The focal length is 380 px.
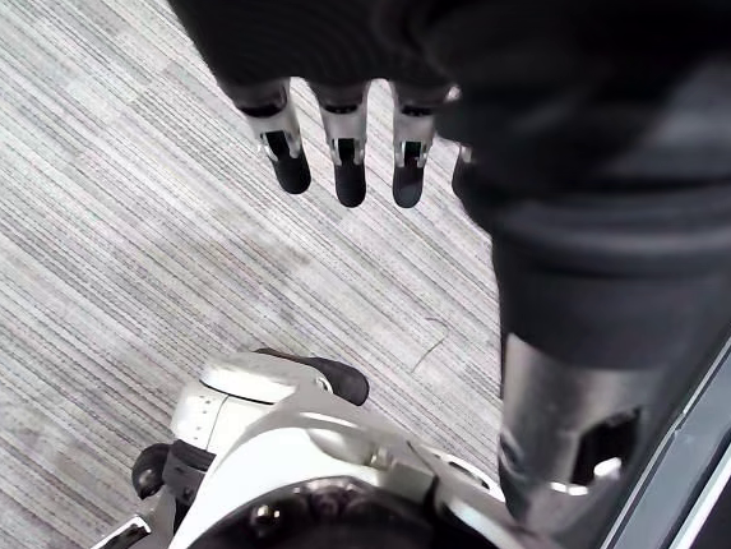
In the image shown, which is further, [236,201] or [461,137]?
[236,201]

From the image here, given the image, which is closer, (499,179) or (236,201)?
(499,179)

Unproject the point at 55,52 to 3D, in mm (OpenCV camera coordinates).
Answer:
(-438, -313, 590)

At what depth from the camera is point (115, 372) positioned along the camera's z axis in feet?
1.820

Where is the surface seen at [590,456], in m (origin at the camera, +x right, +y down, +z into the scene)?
(0.046, 0.037, 0.075)

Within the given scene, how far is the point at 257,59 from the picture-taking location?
0.087 meters

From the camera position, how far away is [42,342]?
0.548m

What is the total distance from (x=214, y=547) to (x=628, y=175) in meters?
0.120

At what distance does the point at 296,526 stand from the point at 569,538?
2.113ft

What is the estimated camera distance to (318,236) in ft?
2.010

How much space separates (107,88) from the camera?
596mm

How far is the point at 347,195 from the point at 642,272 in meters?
0.168

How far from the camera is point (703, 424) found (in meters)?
0.524

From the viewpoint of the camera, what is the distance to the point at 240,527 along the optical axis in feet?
0.328

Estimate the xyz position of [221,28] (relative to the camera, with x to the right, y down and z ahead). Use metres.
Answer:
(-0.028, -0.048, 0.080)

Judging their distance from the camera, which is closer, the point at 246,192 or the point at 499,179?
the point at 499,179

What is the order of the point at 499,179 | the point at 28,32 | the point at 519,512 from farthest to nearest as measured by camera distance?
the point at 28,32
the point at 519,512
the point at 499,179

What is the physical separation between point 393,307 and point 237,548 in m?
0.528

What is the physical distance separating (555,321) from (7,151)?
74.8 centimetres

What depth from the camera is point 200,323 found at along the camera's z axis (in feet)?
1.891

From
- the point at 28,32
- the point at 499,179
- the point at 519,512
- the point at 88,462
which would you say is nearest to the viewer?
the point at 499,179

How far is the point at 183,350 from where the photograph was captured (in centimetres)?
56.9

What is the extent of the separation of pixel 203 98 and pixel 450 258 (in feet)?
1.486
